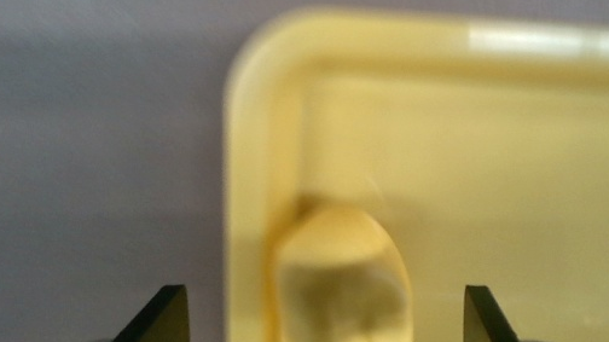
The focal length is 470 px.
Tell me the distance from the viewpoint to the potato at pixel (342, 317). (Unit: centimetres) No need to be exact. Number only.
18
